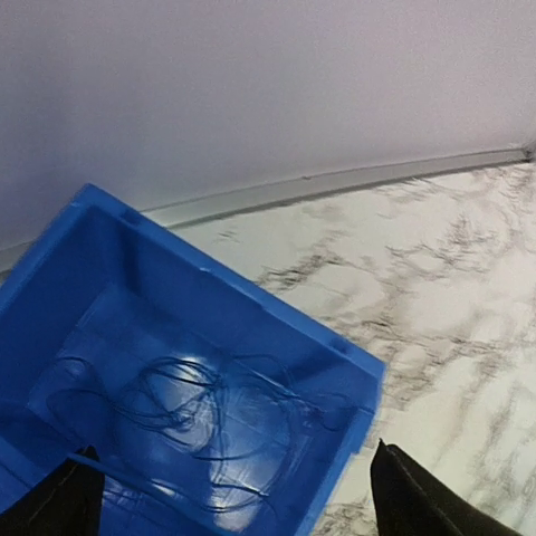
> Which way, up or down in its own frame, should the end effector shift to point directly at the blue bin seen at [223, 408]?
down
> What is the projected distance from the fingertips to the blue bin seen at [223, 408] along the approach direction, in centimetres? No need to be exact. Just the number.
15
